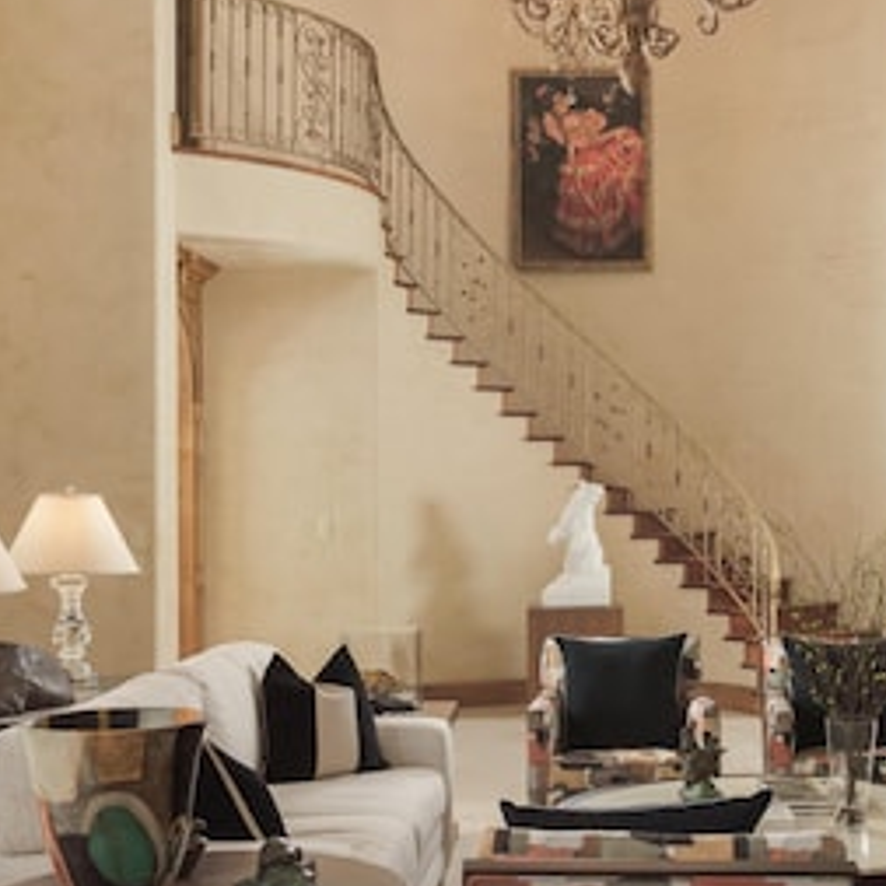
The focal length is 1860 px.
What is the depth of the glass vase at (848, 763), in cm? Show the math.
Edges: (850, 714), (850, 825)
Real size ≈ 33.5 cm
Size in the image = 825 − 714 = 111 px
Distance from the camera = focal length × real size / size in the image = 1860 × 33.5 / 111 = 561.4 cm
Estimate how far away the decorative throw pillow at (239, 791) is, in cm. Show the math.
Edges: (213, 740), (213, 840)
Real size ≈ 25.8 cm
Size in the image = 840 − 740 = 100 px
Distance from the camera = focal length × real size / size in the image = 1860 × 25.8 / 100 = 479.9 cm
